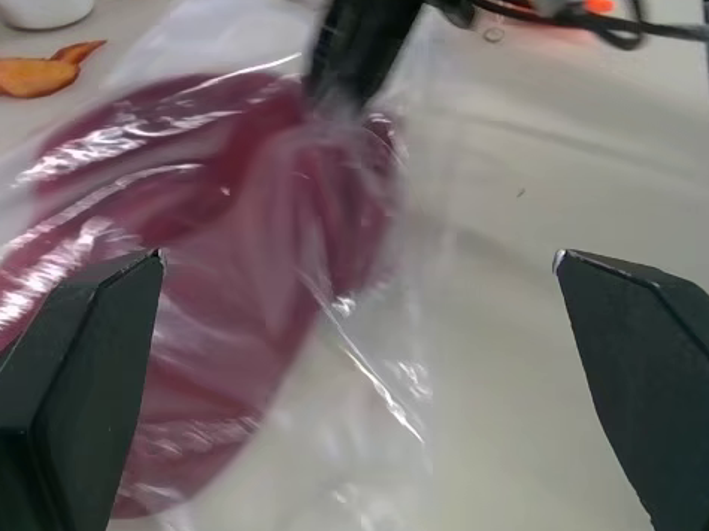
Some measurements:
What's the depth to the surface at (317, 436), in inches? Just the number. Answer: 9.3
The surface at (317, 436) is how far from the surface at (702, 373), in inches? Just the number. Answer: 7.2
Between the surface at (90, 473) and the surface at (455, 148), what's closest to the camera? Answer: surface at (90, 473)
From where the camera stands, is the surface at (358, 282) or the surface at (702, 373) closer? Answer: surface at (702, 373)
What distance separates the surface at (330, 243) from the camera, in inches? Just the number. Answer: 11.0
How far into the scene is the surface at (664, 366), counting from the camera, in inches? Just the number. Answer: 3.0
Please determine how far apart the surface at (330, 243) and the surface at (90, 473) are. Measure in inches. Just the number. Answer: 8.4
